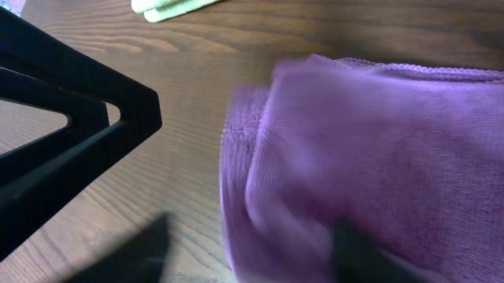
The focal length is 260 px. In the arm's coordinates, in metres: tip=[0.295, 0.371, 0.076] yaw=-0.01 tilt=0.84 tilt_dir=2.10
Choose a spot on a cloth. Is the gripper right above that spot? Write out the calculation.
Cloth: pixel (363, 145)
Going straight down, the gripper lands at: (305, 225)
Gap right in the image ~ 0.036 m
Gap up in the image ~ 0.046 m
Image right, in the arm's axes = (cos(yaw), sin(yaw)) = (cos(-0.01), sin(-0.01)) = (1.000, -0.010)
Image up, in the arm's axes = (-sin(yaw), cos(yaw)) = (0.010, 1.000)
Move = gap right * image right + gap up * image up = 0.036 * (1.000, -0.010) + 0.046 * (0.010, 1.000) = (0.036, 0.046) m
New position = tip + move = (0.295, 0.371) + (0.036, 0.046) = (0.331, 0.417) m
Distance to move = sqrt(0.036**2 + 0.046**2) = 0.058 m
Lined up (within 0.02 m)? 0.058 >= 0.02, so no
